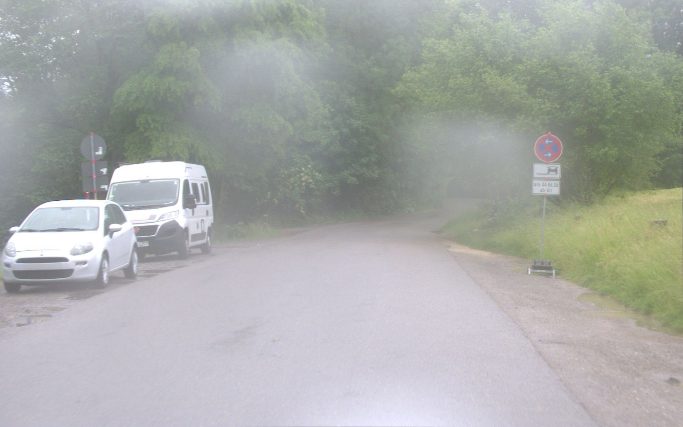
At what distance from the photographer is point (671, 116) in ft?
127

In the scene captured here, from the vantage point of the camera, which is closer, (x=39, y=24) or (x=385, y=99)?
(x=39, y=24)

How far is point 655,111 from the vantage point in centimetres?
3709

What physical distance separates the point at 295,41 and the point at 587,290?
2674cm

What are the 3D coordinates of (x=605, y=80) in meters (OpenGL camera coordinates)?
(8.15, 3.91, -37.24)

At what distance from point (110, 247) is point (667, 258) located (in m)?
8.99

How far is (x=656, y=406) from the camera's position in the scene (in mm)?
9075

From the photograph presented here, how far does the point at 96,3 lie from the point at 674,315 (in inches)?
1524

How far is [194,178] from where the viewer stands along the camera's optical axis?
1179 inches

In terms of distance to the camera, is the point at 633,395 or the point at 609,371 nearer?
the point at 633,395

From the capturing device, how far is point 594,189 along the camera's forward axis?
41956mm

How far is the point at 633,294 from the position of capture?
18.7m

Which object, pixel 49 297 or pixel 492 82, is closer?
pixel 49 297

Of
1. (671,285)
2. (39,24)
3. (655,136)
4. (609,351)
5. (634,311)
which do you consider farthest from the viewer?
(39,24)

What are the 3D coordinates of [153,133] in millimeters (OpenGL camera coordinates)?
(-7082, 2860, -46509)

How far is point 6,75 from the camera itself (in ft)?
154

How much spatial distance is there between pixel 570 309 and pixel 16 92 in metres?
39.6

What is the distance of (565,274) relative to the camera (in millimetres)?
25359

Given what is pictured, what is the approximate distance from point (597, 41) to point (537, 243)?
380 inches

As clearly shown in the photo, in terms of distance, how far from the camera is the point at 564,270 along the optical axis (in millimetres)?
25656

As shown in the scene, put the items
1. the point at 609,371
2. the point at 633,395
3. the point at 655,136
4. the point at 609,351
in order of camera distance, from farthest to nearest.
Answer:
the point at 655,136 → the point at 609,351 → the point at 609,371 → the point at 633,395

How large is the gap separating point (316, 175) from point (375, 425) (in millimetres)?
56274

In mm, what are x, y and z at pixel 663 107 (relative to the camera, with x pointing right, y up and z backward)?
(9938, 3083, -37385)
